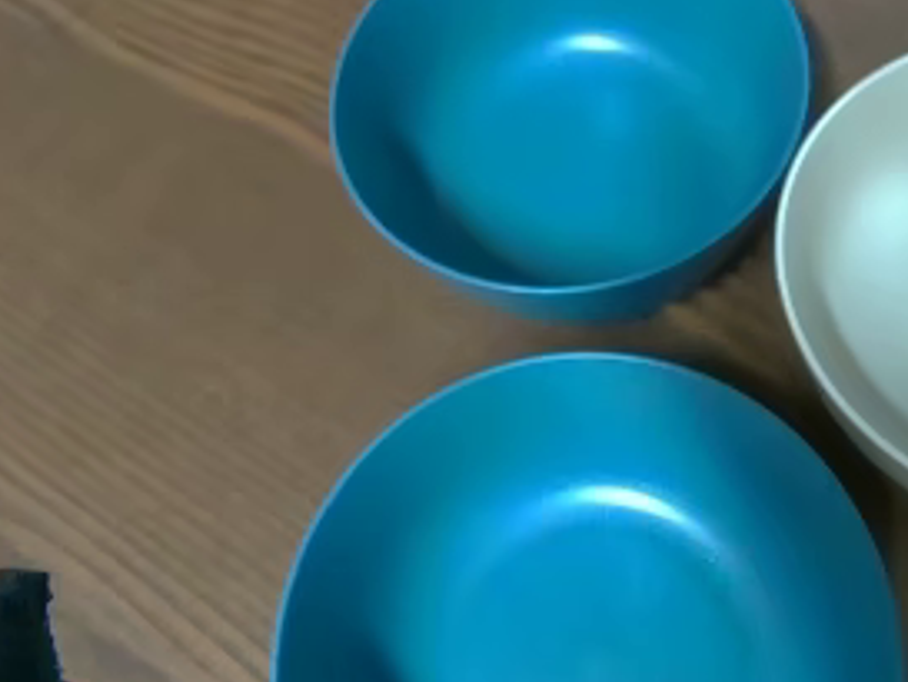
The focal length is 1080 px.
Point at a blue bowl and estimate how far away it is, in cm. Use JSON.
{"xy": [590, 657], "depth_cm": 33.9}
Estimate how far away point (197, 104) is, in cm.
47.7
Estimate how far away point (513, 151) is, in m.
0.444
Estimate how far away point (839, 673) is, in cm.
29.9
